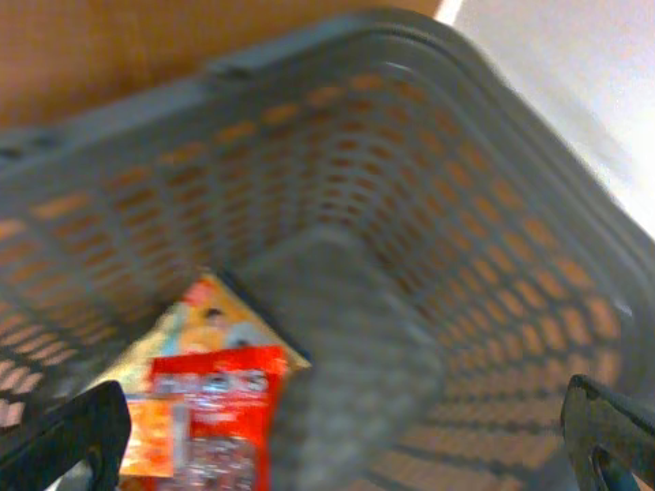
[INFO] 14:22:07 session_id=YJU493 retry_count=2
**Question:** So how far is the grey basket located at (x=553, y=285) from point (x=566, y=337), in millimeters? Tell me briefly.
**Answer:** Around 38 mm.

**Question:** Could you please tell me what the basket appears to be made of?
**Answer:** The basket appears to be made of plastic.

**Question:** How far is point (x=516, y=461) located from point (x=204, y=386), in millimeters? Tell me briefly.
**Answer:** They're about 246 mm apart.

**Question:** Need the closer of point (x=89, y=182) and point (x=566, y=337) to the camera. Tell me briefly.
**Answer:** Should be point (x=89, y=182).

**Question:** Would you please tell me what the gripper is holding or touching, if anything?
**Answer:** The gripper doesn't appear to be holding anything, as its dark fingers are wide apart.

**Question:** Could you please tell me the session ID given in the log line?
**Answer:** It is YJU493.

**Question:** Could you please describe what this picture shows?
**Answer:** A gripper is positioned over a grey basket with latticed sides, which has a few colourful items, including a shiny red packet, lying inside it.

